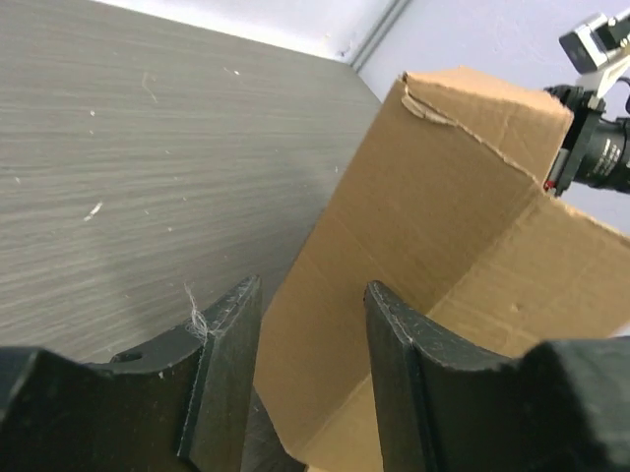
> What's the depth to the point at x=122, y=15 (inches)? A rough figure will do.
20
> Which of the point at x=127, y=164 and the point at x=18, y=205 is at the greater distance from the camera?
point at x=127, y=164
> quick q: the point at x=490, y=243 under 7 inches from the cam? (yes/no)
yes
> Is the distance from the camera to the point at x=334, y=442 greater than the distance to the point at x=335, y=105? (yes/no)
no
